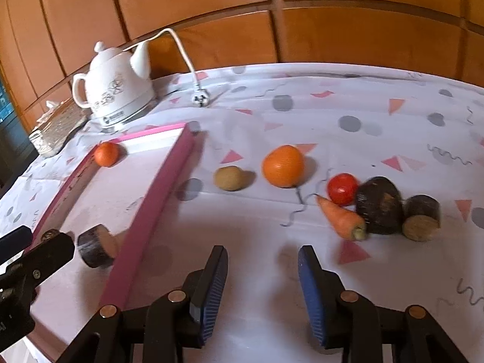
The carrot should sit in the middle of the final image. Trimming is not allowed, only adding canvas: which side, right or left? Right
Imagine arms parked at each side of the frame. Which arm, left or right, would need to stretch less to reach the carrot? Right
